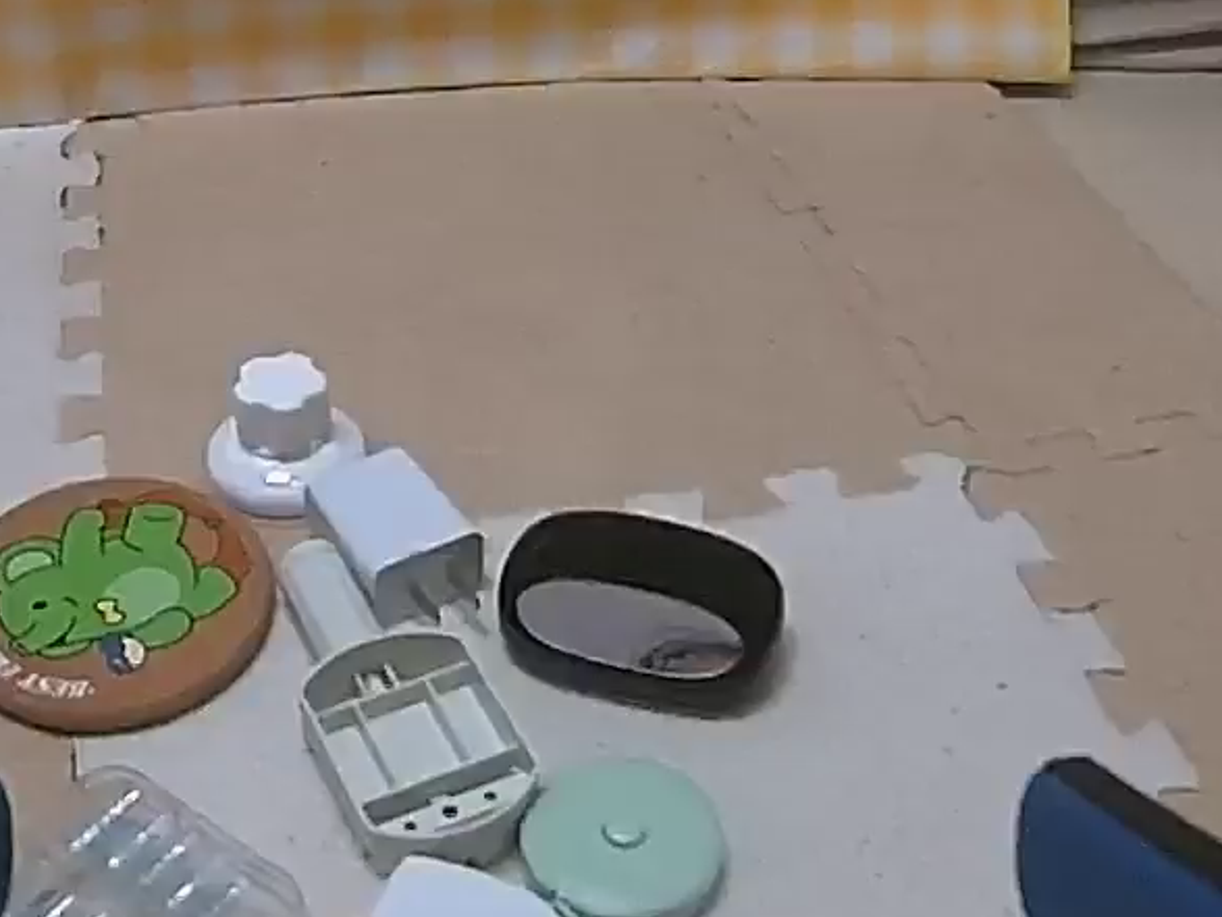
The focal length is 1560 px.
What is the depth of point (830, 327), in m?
0.572
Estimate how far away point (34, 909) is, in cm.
36.1
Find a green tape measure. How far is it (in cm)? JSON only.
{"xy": [624, 849], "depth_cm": 36.9}
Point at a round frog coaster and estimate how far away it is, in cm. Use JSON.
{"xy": [111, 604], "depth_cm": 43.6}
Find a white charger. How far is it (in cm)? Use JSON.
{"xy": [402, 537], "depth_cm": 44.2}
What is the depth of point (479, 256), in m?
0.602
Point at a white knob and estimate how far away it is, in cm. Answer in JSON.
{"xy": [281, 427], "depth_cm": 47.3}
